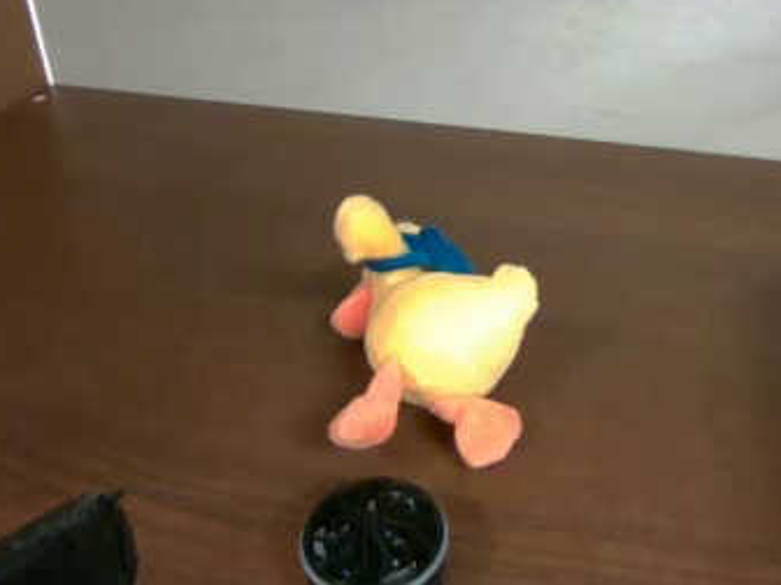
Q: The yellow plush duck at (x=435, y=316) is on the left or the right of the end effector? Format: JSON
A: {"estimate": "left"}
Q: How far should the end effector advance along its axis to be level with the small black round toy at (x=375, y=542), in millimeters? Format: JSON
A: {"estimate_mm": 120}
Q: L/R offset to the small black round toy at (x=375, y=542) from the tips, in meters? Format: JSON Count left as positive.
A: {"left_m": 0.040}
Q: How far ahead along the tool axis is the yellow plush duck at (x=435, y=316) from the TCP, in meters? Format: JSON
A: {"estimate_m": 0.209}
